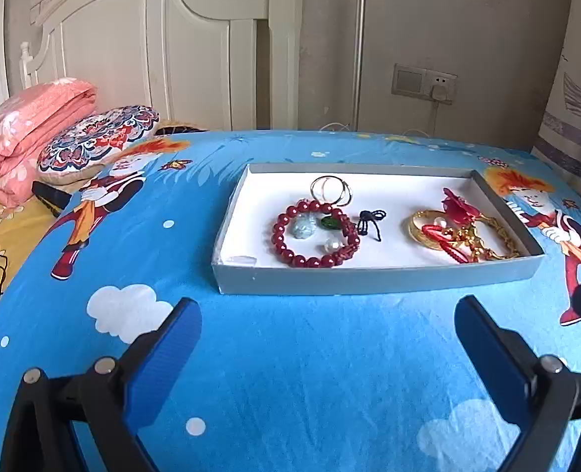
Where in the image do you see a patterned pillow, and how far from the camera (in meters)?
(96, 136), 0.604 meters

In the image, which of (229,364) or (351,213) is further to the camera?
(351,213)

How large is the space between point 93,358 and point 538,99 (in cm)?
107.5

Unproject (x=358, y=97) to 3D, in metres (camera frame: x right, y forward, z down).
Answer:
(0.167, 0.710, -0.353)

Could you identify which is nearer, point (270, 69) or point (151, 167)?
point (151, 167)

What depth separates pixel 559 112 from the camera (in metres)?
0.418

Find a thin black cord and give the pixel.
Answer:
[1,292]

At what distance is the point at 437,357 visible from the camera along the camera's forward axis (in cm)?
18.8

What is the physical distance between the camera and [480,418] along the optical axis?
145mm

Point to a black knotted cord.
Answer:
[365,215]

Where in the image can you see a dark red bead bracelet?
(315, 261)

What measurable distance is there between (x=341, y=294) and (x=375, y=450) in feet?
0.411

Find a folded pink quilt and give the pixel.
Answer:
(26, 126)

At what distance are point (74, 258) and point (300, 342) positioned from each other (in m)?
0.258

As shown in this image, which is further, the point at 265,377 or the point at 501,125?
the point at 501,125

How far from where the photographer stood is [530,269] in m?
0.222

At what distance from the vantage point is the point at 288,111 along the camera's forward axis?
80.7cm

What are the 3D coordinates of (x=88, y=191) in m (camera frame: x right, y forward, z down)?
(-0.298, 0.374, -0.058)

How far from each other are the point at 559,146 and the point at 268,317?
0.653 m

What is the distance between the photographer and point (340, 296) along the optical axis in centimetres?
23.9

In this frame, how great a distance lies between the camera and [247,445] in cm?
15.0

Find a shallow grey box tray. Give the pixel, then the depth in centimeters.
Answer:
(379, 280), 22.6 centimeters

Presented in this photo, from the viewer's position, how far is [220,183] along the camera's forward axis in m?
0.383
